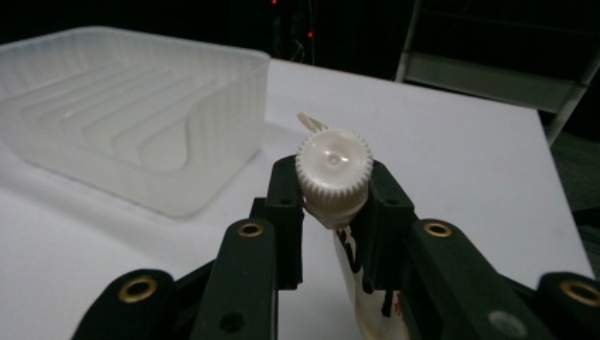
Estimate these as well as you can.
> depth of the ridged white cap @ (334, 165)
[mm] Return JSON.
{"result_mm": 84}
> Does the camera see pixel (256, 128) from a shorter distance than pixel (297, 262)? Return JSON.
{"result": false}
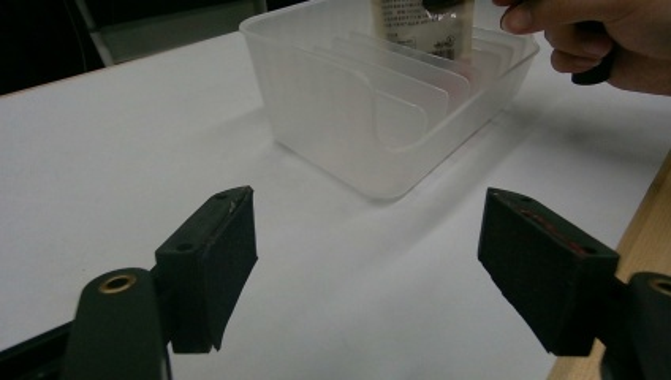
> depth of the bin @ (317, 103)
[mm] Return JSON.
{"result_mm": 214}
> Does the camera see pixel (285, 357) from a shorter distance than pixel (45, 173)? Return JSON.
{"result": true}
